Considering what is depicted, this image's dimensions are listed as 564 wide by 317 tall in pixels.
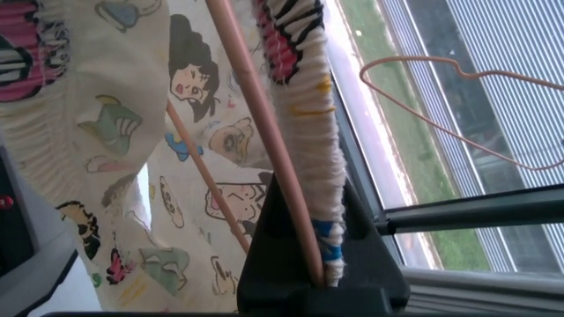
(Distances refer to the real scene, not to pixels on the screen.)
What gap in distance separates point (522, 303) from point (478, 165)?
505mm

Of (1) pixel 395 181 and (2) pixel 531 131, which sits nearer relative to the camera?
(2) pixel 531 131

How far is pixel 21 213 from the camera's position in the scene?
0.65 meters

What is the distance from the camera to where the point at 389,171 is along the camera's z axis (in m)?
1.47

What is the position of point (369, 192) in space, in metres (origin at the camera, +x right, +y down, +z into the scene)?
(0.478, 0.182, 1.533)

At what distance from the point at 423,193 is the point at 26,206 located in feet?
4.76

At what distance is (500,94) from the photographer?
1.05 m

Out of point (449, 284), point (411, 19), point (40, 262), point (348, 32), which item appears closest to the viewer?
point (40, 262)

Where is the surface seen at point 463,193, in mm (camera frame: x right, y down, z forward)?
(791, 151, 1227)

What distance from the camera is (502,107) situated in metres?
1.05

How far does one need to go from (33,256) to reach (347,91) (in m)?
1.42

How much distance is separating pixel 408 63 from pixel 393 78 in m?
0.09

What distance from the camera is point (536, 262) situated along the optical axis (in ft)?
3.46

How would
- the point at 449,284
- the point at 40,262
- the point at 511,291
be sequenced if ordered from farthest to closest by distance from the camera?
the point at 449,284 > the point at 511,291 > the point at 40,262

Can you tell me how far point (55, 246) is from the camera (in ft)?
2.16

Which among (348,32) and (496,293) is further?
(348,32)

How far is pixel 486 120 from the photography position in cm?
110.2

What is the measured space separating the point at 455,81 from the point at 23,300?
4.928 ft

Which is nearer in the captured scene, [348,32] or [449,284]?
[449,284]

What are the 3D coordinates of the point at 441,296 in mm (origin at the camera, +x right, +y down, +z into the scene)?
(612, 525, 1080)

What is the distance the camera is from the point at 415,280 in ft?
3.85

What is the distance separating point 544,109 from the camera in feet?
3.18

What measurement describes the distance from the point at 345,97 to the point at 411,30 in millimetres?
451
